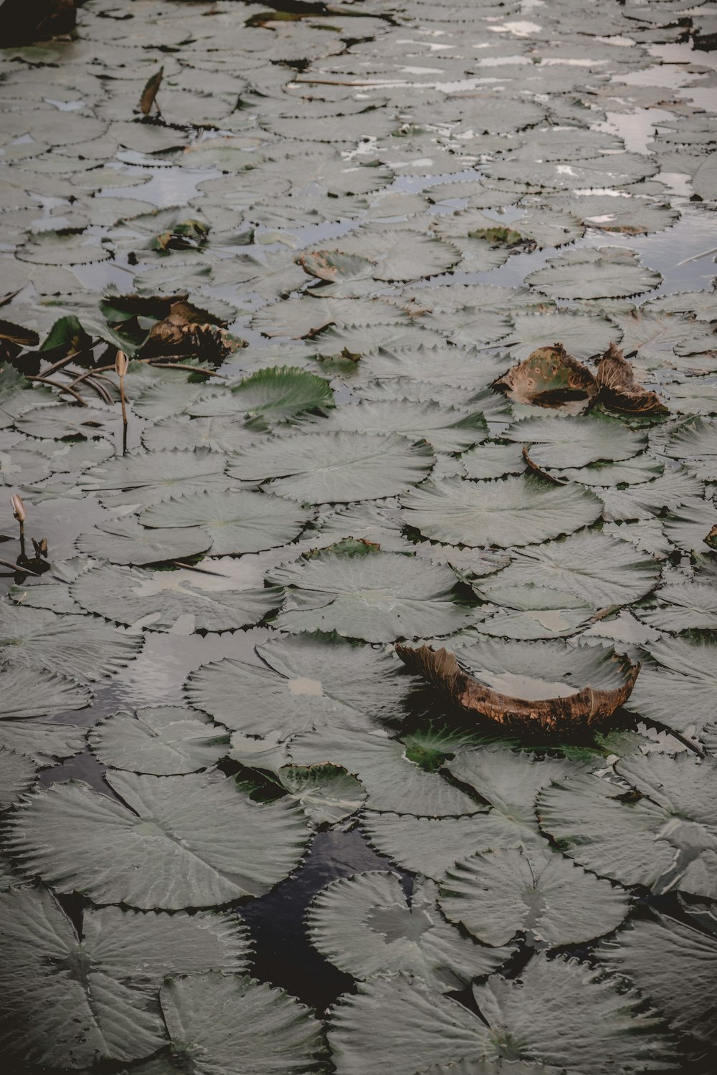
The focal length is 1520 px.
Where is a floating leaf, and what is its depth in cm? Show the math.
Location: (525, 689)
Opposite edges: (400, 657), (628, 696)
Apparent span = √((628 - 400)² + (696 - 657)²) = 231 px
Real span ≈ 27.0 cm
Distance from the camera = focal length × real span / apparent span = 1520 × 27.0 / 231 = 177.7 cm
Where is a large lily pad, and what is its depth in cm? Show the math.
Location: (301, 686)
Opposite edges: (187, 694), (413, 679)
Apparent span = √((413 - 187)² + (694 - 679)²) = 226 px
Real span ≈ 27.0 cm
Distance from the camera = focal length × real span / apparent span = 1520 × 27.0 / 226 = 181.6 cm
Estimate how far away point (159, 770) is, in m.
1.698
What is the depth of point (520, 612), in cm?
192.6
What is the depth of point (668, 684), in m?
1.809
